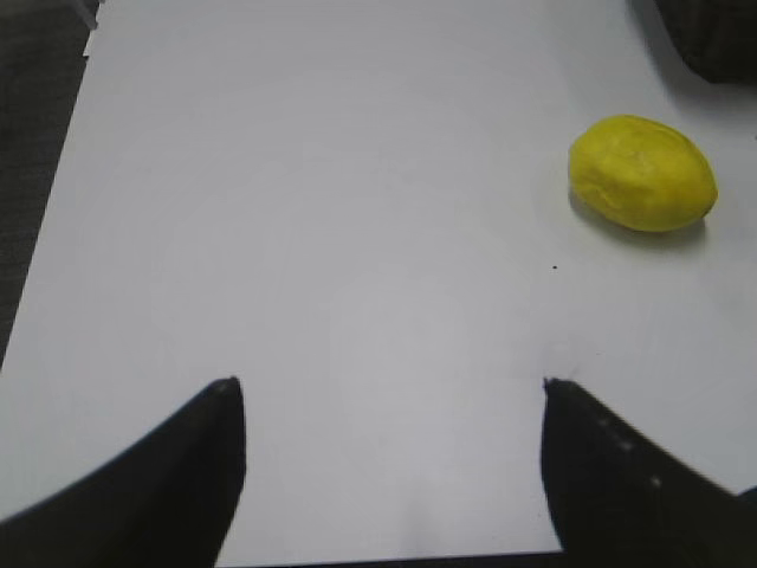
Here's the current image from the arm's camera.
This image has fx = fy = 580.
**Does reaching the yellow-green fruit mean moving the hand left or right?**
Right.

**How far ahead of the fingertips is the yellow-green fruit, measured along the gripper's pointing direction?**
23.0 cm.

